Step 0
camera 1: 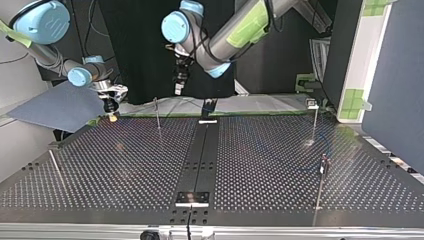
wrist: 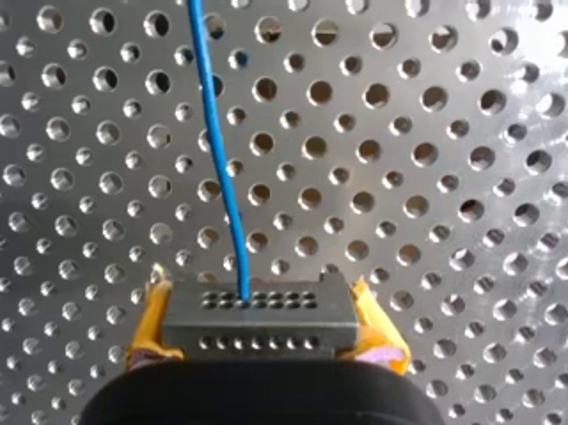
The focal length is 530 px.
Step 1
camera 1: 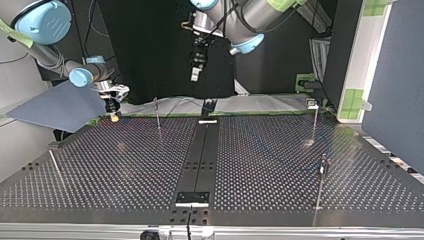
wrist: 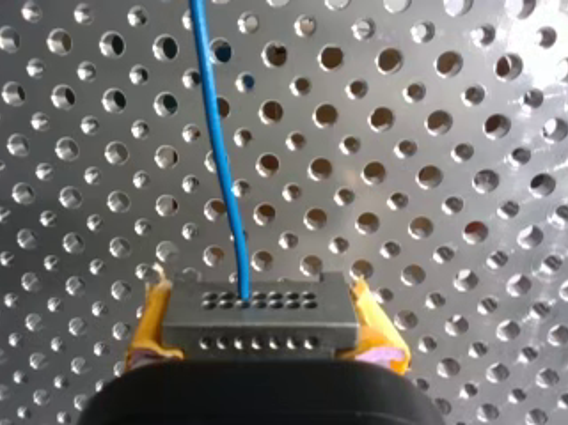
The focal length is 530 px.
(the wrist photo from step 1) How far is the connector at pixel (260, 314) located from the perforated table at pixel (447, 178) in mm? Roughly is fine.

about 119 millimeters

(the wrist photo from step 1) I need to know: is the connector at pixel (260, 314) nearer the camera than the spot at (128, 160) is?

yep

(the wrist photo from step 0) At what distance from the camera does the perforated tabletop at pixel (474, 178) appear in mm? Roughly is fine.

about 205 millimeters

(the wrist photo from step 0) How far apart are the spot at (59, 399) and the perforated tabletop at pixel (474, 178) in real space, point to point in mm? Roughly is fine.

about 209 millimeters

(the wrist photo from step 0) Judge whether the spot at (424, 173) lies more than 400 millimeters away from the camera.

nope

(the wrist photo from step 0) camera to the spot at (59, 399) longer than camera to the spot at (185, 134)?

yep

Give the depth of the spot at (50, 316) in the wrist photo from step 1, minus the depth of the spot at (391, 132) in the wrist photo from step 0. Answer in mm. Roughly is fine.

32 millimeters

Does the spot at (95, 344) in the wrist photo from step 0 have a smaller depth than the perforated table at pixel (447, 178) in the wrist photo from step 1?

nope

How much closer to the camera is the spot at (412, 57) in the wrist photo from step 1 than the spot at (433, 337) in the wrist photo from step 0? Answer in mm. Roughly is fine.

34 millimeters

